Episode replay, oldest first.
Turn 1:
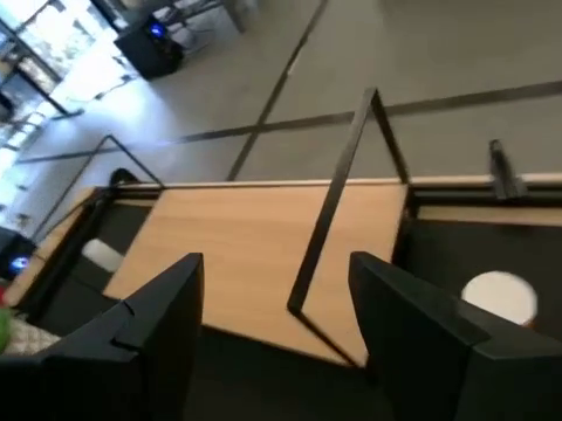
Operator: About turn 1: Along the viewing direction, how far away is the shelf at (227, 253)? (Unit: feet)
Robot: 1.3
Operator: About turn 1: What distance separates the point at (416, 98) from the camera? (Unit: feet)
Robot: 5.1
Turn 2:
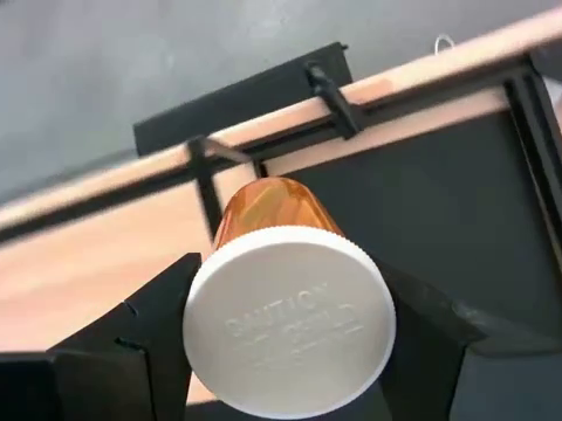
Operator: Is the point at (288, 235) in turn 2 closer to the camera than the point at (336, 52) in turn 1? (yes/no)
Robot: yes
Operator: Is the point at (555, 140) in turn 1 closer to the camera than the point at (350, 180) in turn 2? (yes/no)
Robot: no
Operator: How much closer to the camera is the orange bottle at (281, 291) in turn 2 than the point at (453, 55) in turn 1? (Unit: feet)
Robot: 5.1
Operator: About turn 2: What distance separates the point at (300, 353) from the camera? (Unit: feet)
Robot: 0.3
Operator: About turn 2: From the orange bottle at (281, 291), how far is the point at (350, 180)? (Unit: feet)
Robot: 1.0
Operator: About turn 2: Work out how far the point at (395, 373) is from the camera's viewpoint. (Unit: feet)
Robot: 0.3
